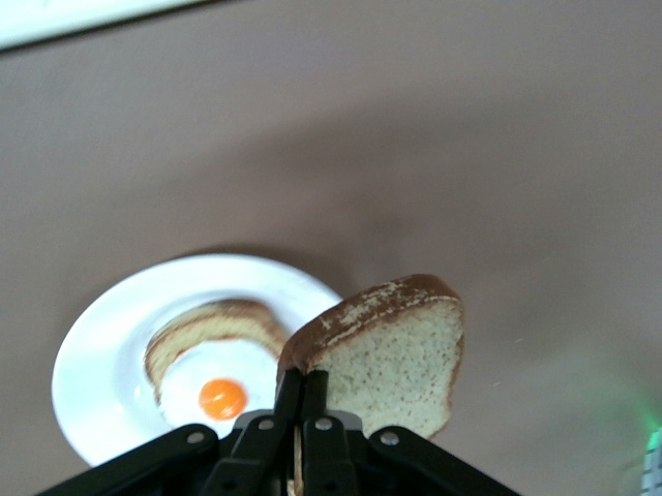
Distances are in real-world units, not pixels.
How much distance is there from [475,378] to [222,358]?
0.785 ft

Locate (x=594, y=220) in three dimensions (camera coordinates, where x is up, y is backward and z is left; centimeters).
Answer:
(2.5, -33.9, -22.2)

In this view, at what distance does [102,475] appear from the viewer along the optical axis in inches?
3.72

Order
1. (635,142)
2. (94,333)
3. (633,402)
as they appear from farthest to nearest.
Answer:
(633,402)
(635,142)
(94,333)

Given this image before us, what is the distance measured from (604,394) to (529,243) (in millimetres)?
225

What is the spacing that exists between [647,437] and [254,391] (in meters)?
0.477

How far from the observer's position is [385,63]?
0.261 metres

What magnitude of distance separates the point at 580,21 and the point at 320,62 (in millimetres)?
185

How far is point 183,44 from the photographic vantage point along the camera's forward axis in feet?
0.773

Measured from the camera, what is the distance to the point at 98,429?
0.291m

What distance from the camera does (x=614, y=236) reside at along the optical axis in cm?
34.9

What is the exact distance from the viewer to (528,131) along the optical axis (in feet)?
0.975

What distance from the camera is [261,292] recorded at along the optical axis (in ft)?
0.932

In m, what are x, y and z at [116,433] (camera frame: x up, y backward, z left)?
(-0.139, -0.299, 0.164)

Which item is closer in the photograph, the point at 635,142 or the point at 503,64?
the point at 503,64

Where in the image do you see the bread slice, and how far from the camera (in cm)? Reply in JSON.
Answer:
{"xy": [398, 357], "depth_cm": 17.9}

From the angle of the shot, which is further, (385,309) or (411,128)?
(411,128)

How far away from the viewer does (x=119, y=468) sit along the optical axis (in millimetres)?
97
